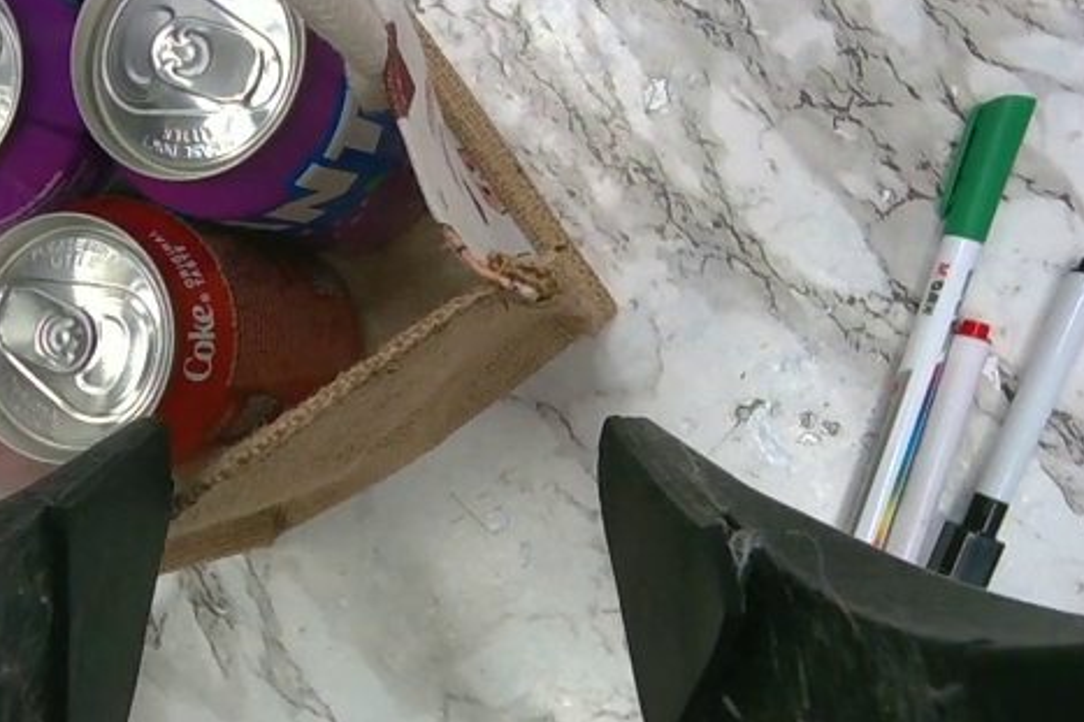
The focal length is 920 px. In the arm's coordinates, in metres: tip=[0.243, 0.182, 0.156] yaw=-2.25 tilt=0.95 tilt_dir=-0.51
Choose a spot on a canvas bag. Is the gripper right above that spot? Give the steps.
Canvas bag: pixel (483, 291)
Where the gripper would land: (504, 399)
Gap right in the picture ≈ 0.017 m (measured in the arm's xy plane; from this camera angle, the point appears left of the landing spot)
Gap up in the picture ≈ 0.022 m
Picture right, in the arm's axes = (cos(yaw), sin(yaw)) = (cos(-2.25), sin(-2.25)) = (-0.628, -0.778)
Picture up, in the arm's axes = (-sin(yaw), cos(yaw)) = (0.778, -0.628)
Move = gap right × picture right + gap up × picture up = 0.017 × (-0.628, -0.778) + 0.022 × (0.778, -0.628) = (0.006, -0.027) m
Goal = tip + move = (0.243, 0.182) + (0.006, -0.027) = (0.249, 0.155) m
Distance to move = √(0.006² + (-0.027)²) = 0.028 m
Lined up (within 0.02 m)? 0.028 ≥ 0.02, so no
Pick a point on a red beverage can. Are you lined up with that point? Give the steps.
Red beverage can: pixel (103, 316)
Where the gripper would land: (504, 399)
Gap right in the picture ≈ -0.069 m
Gap up in the picture ≈ 0.022 m
Picture right, in the arm's axes = (cos(yaw), sin(yaw)) = (cos(-2.25), sin(-2.25)) = (-0.628, -0.778)
Picture up, in the arm's axes = (-sin(yaw), cos(yaw)) = (0.778, -0.628)
Move = gap right × picture right + gap up × picture up = -0.069 × (-0.628, -0.778) + 0.022 × (0.778, -0.628) = (0.060, 0.040) m
Goal = tip + move = (0.243, 0.182) + (0.060, 0.040) = (0.303, 0.222) m
Distance to move = √(0.060² + 0.040²) = 0.072 m
Lined up (within 0.02 m)? 0.072 ≥ 0.02, so no
